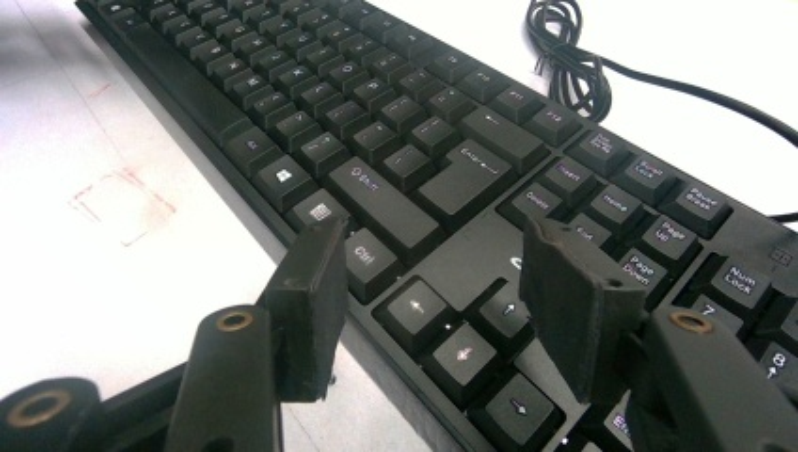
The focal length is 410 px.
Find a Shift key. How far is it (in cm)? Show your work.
Position in the image: (405, 228)
Opposite edges: (367, 227), (398, 192)
Size in the image = sqrt((398 - 367)**2 + (227 - 192)**2) = 47 px
Real size ~ 1.7 cm
Distance = focal length * real size / size in the image = 410 * 1.7 / 47 = 14.8 cm
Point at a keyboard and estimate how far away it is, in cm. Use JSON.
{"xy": [352, 123], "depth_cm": 16.9}
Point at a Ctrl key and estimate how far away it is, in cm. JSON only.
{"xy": [373, 262], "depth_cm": 13.0}
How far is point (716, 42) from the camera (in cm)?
24.1
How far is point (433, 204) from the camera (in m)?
0.14
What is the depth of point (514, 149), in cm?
15.5
